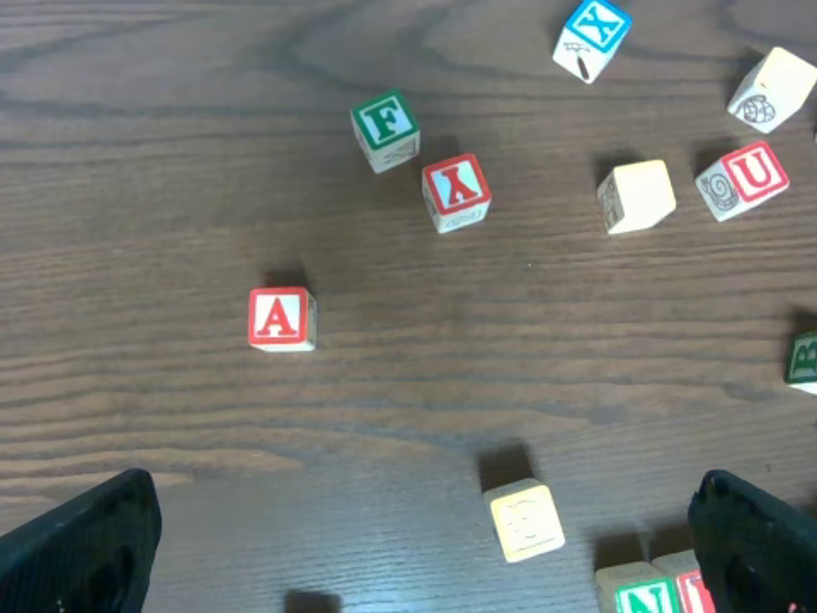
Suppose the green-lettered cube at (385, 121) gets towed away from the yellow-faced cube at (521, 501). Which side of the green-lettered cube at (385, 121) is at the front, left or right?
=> left
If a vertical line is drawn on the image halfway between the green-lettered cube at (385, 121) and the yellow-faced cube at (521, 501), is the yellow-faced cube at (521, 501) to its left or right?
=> right
